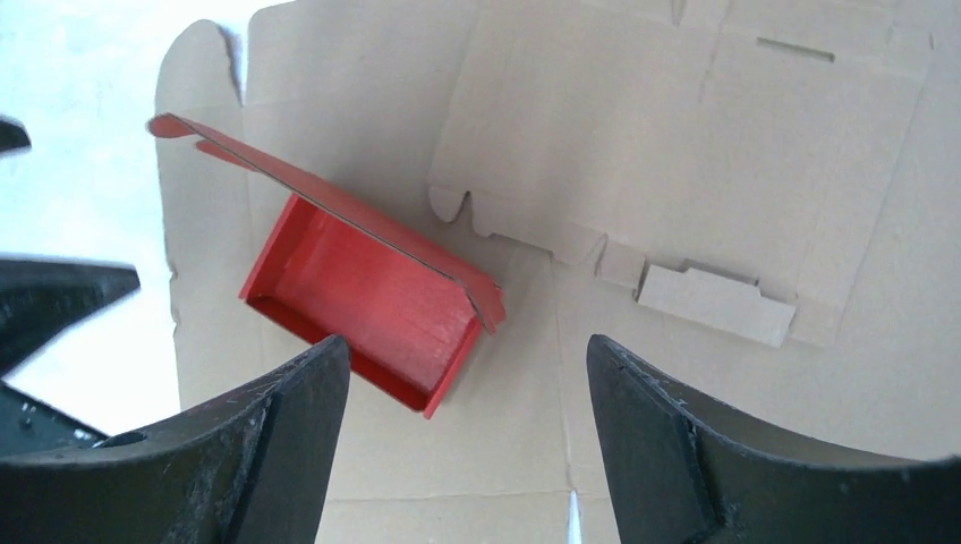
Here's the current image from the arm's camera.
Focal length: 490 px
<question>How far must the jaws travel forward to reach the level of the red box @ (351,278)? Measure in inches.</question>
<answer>Around 4.3 inches</answer>
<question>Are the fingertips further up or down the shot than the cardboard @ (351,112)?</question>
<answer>Down</answer>
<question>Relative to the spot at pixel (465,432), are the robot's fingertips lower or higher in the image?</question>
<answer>Higher</answer>
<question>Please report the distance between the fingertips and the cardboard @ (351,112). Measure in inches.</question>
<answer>Around 8.1 inches</answer>
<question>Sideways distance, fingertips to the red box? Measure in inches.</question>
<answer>Left 2.9 inches</answer>
